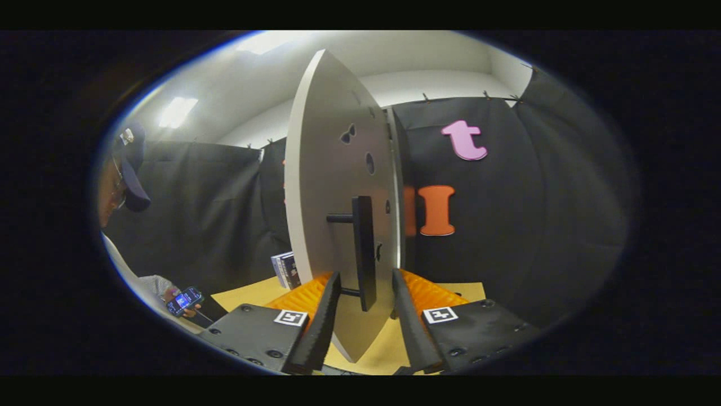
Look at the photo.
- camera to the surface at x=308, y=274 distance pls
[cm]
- 11.7 cm.
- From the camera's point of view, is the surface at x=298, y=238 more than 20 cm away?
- No.
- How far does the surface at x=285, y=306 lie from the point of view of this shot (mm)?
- 79 mm.
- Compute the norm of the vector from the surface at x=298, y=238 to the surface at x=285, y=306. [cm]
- 5.3 cm.
